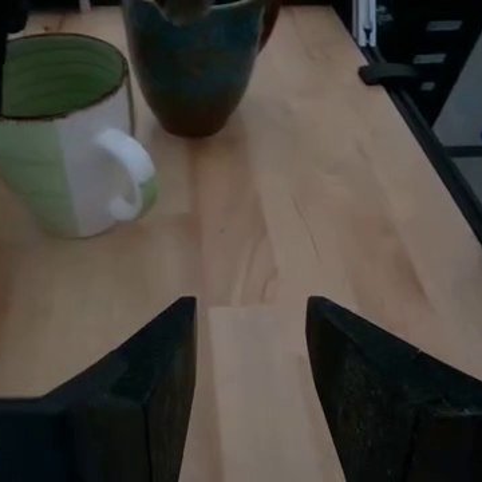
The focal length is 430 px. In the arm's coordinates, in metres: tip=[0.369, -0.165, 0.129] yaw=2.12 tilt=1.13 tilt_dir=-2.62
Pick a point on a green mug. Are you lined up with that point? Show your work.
Green mug: at (62, 127)
Spot straight below the gripper: (222, 480)
Error right in the picture ≈ -0.085 m
Error up in the picture ≈ 0.125 m
Picture right, in the arm's axes = (cos(yaw), sin(yaw)) = (cos(2.12), sin(2.12)) = (-0.522, 0.853)
Picture up, in the arm's axes = (-sin(yaw), cos(yaw)) = (-0.853, -0.522)
Move = error right × picture right + error up × picture up = -0.085 × (-0.522, 0.853) + 0.125 × (-0.853, -0.522) = (-0.062, -0.138) m
Target = tip + move = (0.369, -0.165) + (-0.062, -0.138) = (0.307, -0.303) m
Length of the move = √((-0.062)² + (-0.138)²) = 0.151 m
Lined up (within 0.02 m)? 0.151 ≥ 0.02, so no
